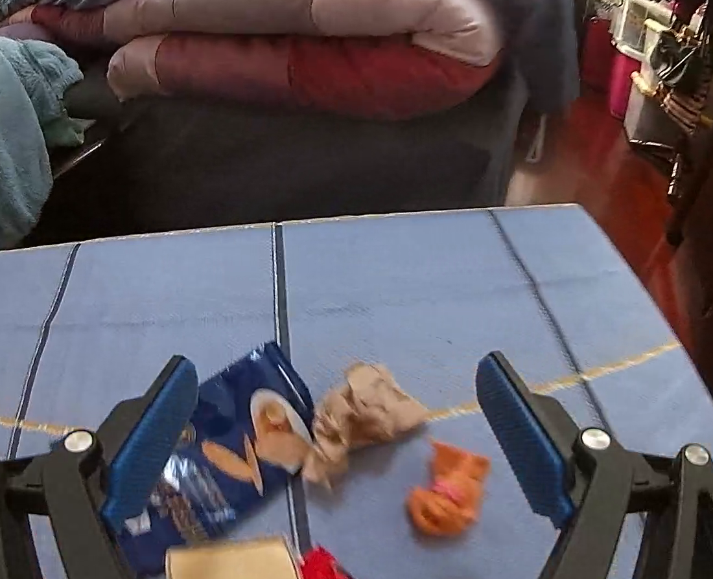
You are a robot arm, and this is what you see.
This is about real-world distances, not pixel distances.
* **dist the spot at pixel x=15, y=350 to the spot at pixel x=524, y=226:** 15 in.
* **further back: the spot at pixel x=470, y=315 or the spot at pixel x=638, y=90:** The spot at pixel x=638, y=90.
* **pixel of the folded pink-and-red quilt:** x=299, y=46
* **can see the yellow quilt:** 0.
* **bed (x, y):** x=272, y=157
